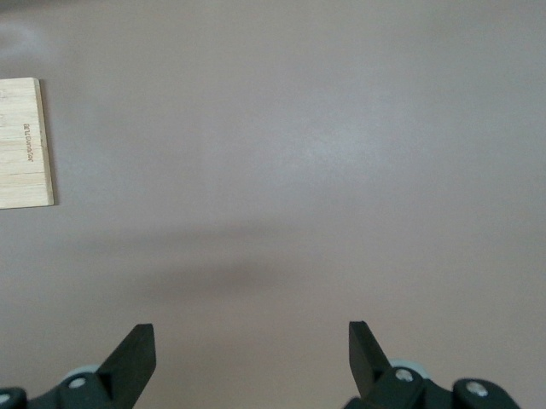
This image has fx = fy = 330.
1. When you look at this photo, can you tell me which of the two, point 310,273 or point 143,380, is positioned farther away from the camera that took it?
point 310,273
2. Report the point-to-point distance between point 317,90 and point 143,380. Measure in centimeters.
56.8
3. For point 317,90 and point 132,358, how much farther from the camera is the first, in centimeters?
48.2
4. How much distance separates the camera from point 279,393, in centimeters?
65.9
